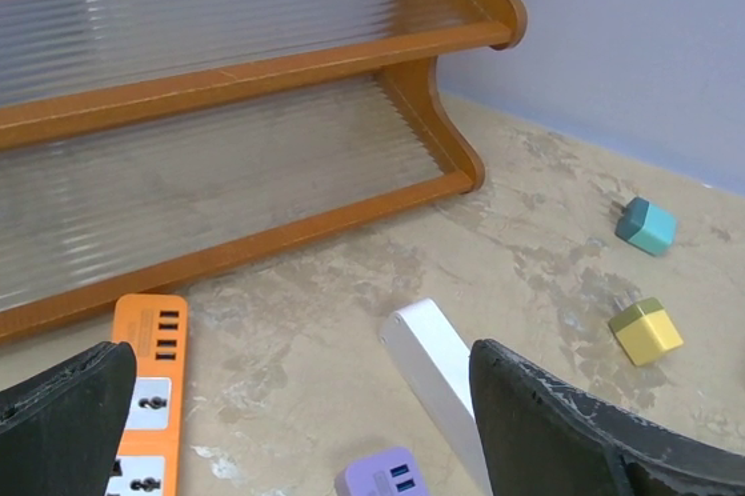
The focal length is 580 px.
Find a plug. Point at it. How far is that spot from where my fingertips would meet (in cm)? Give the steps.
Where the fingertips would meet: pixel (299, 354), depth ~ 14.8 cm
Plug: pixel (648, 224), depth ~ 54.3 cm
Ahead = object depth - fingertip depth = 54.3 - 14.8 = 39.5 cm
Right of the fingertips ~ 31.2 cm
Down from the fingertips ~ -5.6 cm
Total distance = sqrt(ahead**2 + right**2 + down**2) = sqrt(39.5**2 + 31.2**2 + (-5.6)**2) = 50.6 cm
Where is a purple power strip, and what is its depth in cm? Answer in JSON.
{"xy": [381, 488], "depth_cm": 36.0}
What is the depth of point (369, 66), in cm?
39.5
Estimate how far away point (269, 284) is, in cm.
45.8
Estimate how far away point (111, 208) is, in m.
0.464
